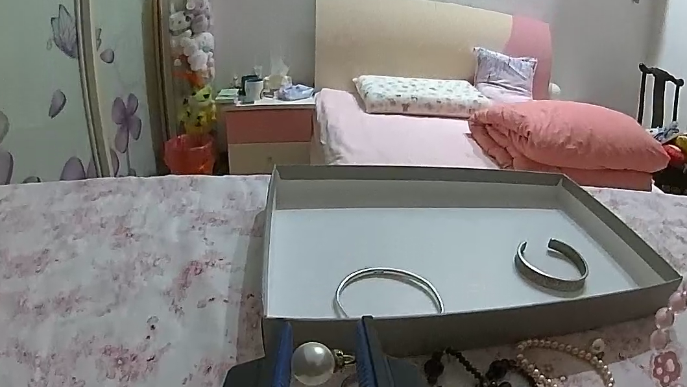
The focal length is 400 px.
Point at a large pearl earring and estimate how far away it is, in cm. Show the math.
Position in the image: (313, 363)
Edges: (313, 341), (313, 386)
Span in the image = 386 - 341 = 45 px
True span ≈ 1.4 cm
Distance from the camera = focal length · true span / span in the image = 400 · 1.4 / 45 = 12.4 cm
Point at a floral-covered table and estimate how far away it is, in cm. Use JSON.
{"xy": [34, 328], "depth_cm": 21.9}
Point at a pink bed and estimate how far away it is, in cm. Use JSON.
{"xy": [410, 133], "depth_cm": 158.6}
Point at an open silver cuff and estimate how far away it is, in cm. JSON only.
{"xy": [551, 267], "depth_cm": 29.9}
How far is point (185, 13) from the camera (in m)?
1.751
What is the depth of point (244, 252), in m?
0.311
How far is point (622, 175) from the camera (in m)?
1.163
